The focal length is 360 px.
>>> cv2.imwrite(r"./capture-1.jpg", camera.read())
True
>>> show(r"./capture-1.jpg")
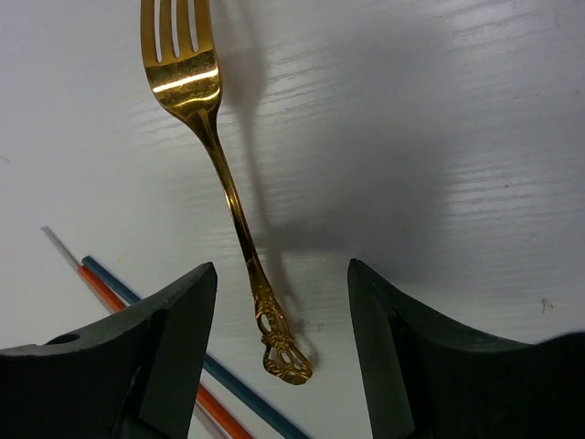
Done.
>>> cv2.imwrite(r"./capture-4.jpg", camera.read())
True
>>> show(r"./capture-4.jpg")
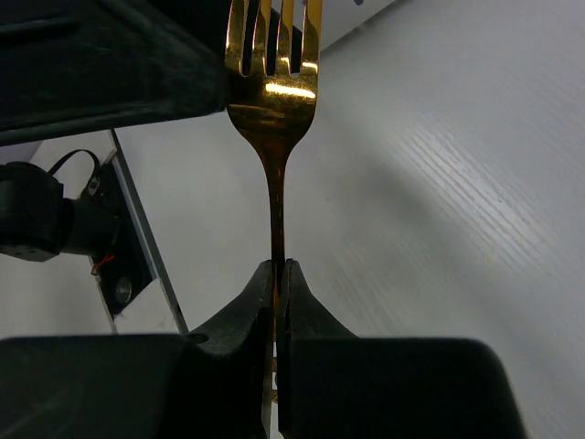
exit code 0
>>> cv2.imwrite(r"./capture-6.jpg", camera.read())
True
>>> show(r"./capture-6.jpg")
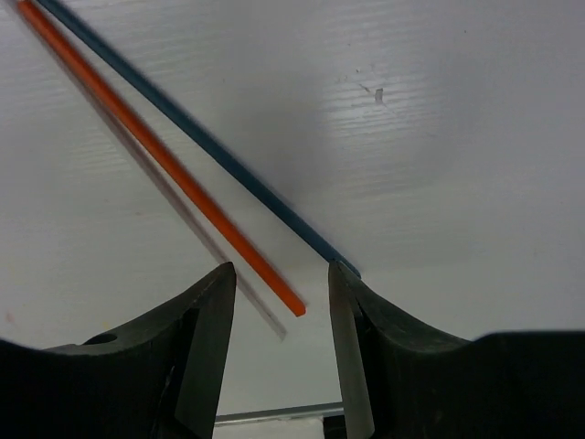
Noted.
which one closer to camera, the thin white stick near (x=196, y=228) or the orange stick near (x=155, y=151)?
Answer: orange stick
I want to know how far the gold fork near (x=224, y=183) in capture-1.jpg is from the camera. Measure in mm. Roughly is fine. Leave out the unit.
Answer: 135
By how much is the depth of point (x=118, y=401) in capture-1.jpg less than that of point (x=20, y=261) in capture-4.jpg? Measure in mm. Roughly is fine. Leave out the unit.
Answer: 511
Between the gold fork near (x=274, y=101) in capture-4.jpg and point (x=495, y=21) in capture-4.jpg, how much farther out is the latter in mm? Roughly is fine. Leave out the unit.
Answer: 144
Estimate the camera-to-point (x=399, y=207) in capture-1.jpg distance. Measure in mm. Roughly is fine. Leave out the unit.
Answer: 136
